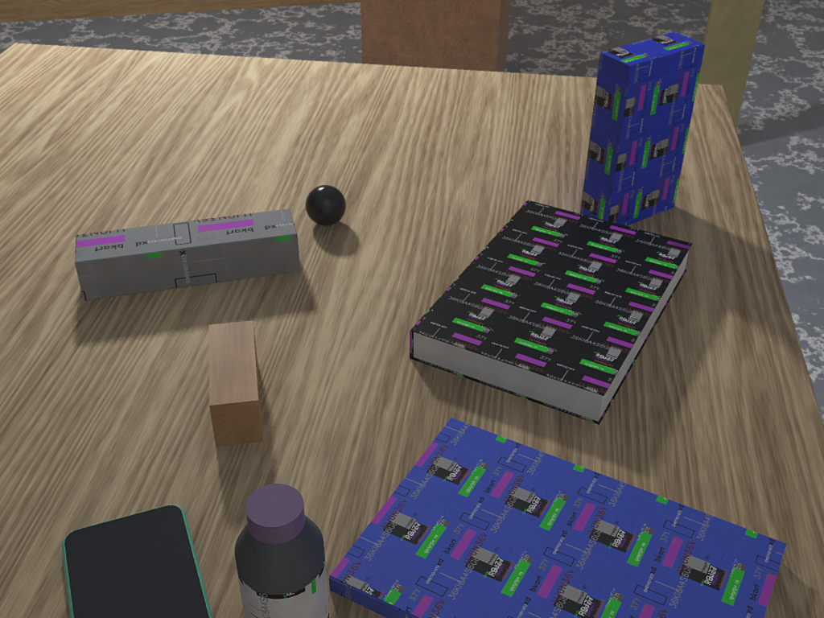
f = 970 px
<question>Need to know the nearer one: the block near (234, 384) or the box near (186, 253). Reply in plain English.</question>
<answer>The closer one is the block.</answer>
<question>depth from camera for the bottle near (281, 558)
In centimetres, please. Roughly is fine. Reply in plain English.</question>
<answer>About 50 centimeters.</answer>
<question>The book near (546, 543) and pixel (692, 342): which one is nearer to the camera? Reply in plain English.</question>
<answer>The closer one is the book near (546, 543).</answer>
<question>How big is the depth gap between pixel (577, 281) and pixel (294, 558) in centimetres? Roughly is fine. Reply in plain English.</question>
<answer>Pixel (577, 281) is farther by 30 centimeters.</answer>
